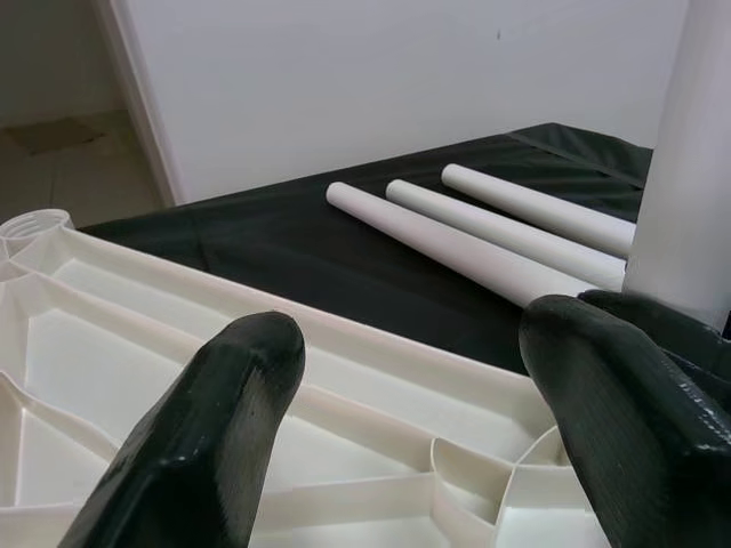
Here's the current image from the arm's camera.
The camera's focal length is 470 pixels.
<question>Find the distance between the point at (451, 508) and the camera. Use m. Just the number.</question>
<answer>0.204</answer>
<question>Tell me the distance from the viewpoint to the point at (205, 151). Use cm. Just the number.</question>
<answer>59.8</answer>
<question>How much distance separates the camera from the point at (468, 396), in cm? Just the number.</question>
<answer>26.1</answer>
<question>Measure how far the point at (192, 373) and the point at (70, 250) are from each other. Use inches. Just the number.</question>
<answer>16.6</answer>
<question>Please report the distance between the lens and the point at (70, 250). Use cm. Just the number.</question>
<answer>41.5</answer>
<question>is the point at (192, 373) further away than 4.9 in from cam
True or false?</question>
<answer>False</answer>
